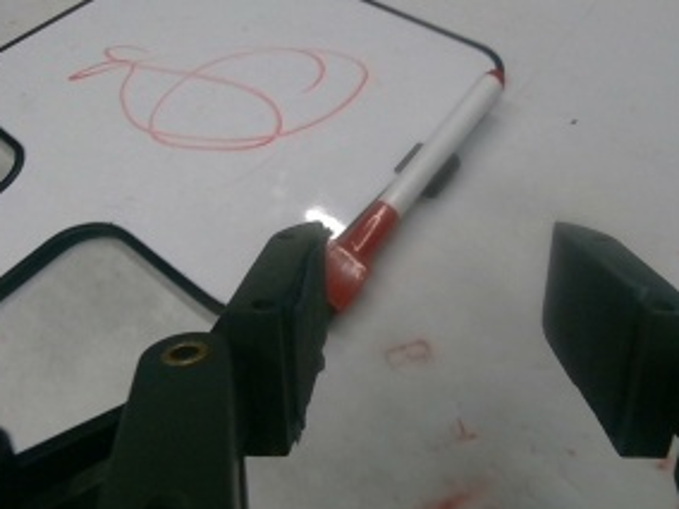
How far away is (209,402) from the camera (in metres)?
0.07

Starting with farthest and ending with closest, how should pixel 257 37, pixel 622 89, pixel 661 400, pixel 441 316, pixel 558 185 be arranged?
pixel 257 37 > pixel 622 89 > pixel 558 185 > pixel 441 316 > pixel 661 400

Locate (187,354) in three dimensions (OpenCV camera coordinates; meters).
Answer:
(-0.021, 0.014, 0.077)

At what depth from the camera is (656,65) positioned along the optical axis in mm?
209

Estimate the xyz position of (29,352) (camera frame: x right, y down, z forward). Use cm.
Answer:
(-9.6, 3.1, 17.4)

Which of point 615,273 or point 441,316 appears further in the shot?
point 441,316

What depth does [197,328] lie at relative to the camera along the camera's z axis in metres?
0.17

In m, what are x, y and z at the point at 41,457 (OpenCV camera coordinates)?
(-0.037, 0.025, 0.069)

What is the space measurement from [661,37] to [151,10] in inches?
9.56

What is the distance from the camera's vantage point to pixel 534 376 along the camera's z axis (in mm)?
146

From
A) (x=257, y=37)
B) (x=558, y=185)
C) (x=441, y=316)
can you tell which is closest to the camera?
(x=441, y=316)

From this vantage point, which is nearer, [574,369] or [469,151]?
[574,369]

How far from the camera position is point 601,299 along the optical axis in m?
0.08

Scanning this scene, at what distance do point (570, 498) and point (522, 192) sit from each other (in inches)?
4.00

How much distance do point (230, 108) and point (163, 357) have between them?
6.39 inches

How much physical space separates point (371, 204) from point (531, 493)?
0.10m

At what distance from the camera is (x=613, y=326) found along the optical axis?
0.261 feet

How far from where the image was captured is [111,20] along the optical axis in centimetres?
26.4

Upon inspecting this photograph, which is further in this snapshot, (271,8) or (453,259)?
(271,8)

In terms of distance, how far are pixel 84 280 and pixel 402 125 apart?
0.416 feet

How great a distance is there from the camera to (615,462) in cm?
13.1

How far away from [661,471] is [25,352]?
0.19 metres

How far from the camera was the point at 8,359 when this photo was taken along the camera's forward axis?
17.3 centimetres
